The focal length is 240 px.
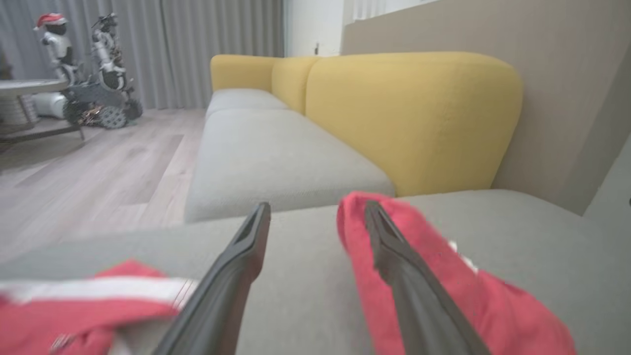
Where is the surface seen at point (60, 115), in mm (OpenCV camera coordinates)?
(-2461, -710, 2191)

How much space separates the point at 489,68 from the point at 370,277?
0.670m

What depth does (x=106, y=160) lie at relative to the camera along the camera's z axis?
150.3 cm

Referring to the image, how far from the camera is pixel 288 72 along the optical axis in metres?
1.849

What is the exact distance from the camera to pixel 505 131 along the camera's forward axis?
2.181 feet

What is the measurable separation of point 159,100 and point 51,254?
3.401 m

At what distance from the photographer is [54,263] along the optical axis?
0.960ft

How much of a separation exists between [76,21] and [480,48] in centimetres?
385.6

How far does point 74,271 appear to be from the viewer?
27.9 cm

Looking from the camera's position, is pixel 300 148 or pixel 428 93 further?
pixel 300 148

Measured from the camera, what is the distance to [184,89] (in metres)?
3.075

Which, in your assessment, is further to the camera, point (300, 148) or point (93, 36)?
point (93, 36)

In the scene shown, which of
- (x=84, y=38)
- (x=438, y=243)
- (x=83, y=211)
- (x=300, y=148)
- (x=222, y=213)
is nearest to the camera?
(x=438, y=243)

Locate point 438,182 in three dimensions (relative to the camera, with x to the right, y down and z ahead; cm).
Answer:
(34.4, -1.8, 67.4)

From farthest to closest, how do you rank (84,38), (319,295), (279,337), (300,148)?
(84,38), (300,148), (319,295), (279,337)

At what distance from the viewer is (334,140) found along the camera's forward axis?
38.23 inches

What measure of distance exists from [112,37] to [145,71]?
86.0cm

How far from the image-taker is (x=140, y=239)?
354 mm

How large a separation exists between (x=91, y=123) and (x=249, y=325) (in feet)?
9.284

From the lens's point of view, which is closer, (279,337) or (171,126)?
(279,337)

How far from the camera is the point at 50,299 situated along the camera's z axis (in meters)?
0.226

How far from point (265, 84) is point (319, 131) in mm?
1767

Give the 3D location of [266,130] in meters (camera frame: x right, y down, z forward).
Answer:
(-0.198, -0.233, 0.973)
